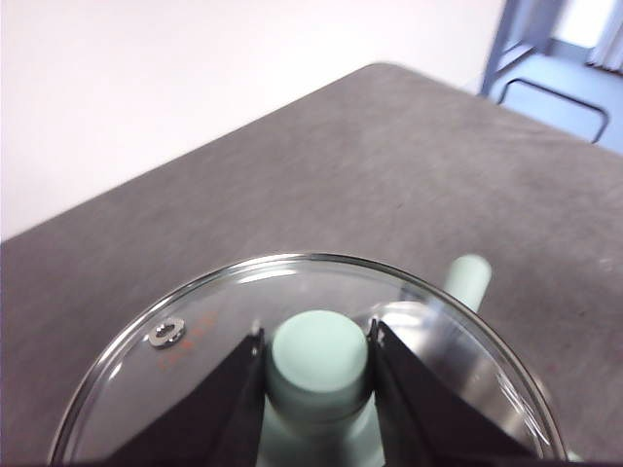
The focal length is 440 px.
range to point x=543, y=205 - 60.6 centimeters
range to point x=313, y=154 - 65.4 centimeters
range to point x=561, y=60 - 266.8 centimeters
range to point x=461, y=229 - 56.4 centimeters
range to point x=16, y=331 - 42.7 centimeters
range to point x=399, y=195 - 60.3 centimeters
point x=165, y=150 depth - 61.3 centimeters
